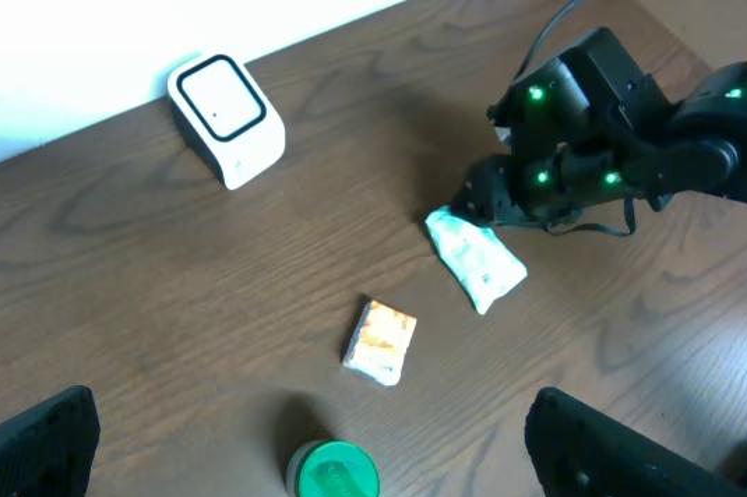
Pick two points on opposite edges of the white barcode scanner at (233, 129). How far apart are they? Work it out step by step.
True size: about 14.0 cm
Opposite edges: (186, 63), (263, 171)
Size in the image = sqrt((263 - 186)^2 + (171 - 63)^2) = 133 px
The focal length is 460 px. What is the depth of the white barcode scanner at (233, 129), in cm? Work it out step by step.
Depth = focal length * true size / size in the image = 460 * 14.0 / 133 = 48.4 cm
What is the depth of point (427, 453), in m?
0.46
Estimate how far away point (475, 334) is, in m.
0.51
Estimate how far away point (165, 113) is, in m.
0.55
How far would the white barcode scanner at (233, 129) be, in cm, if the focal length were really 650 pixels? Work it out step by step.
Depth = focal length * true size / size in the image = 650 * 14.0 / 133 = 68.4 cm
